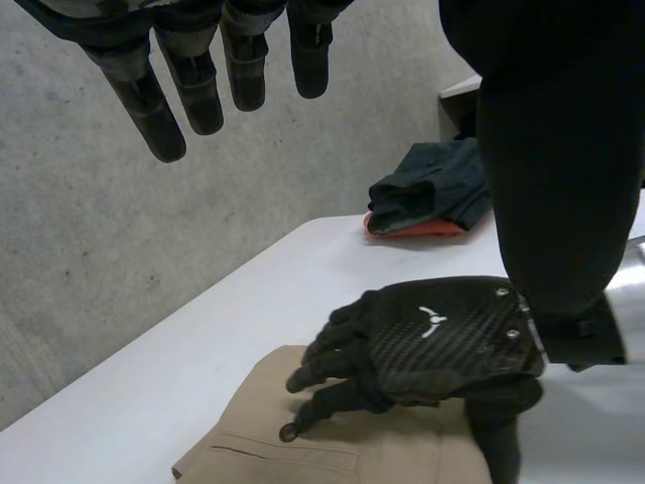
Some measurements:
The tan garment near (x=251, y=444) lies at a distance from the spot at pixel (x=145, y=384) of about 265 mm.
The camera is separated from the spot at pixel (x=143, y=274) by 695 mm.
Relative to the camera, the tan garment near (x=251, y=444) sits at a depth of 326 mm.
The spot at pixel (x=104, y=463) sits 404 mm from the camera.
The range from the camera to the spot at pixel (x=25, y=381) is 562 mm.
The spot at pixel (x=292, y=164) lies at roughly 988 mm from the camera.
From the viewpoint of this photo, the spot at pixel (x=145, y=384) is 522 mm away.
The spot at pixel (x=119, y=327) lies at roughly 662 mm from the camera.
